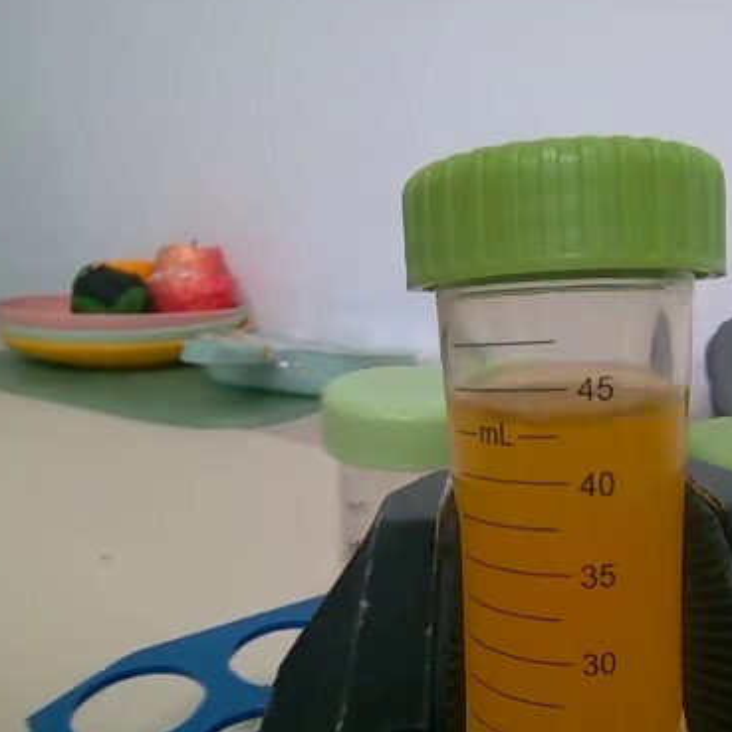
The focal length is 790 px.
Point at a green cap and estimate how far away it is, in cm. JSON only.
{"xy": [554, 205], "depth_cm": 6.8}
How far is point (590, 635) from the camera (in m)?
0.078
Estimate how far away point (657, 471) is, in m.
0.077
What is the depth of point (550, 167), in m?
0.068
